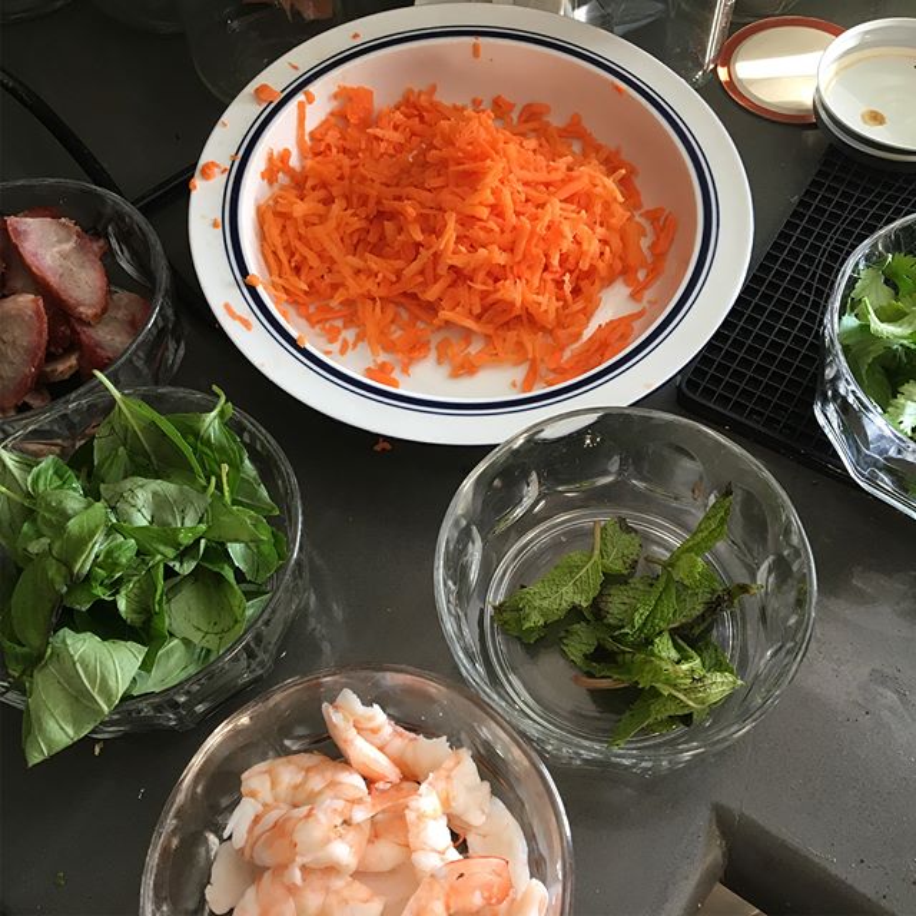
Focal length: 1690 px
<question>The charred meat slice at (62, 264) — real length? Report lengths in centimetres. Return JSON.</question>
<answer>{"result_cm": 4.6}</answer>
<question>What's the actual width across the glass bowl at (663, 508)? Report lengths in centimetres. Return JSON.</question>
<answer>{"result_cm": 12.4}</answer>
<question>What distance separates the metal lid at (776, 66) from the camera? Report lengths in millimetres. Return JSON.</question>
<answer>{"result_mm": 749}</answer>
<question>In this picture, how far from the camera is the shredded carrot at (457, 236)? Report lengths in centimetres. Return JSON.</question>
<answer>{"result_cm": 64.5}</answer>
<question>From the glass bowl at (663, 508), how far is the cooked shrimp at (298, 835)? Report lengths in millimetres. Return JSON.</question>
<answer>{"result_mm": 189}</answer>
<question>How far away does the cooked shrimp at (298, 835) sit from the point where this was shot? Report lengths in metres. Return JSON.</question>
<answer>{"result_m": 0.500}</answer>
